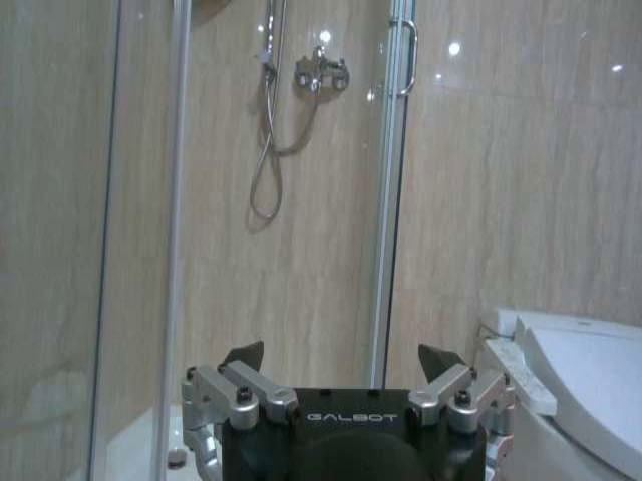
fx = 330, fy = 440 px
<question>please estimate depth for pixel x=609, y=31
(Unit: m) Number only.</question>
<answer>1.21</answer>
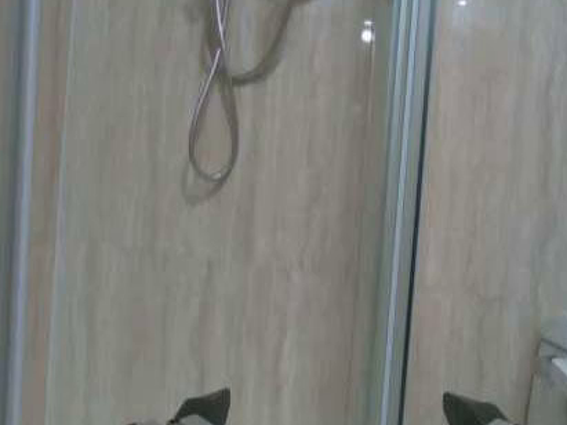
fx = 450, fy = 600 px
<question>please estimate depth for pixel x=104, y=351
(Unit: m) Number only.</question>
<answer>1.12</answer>
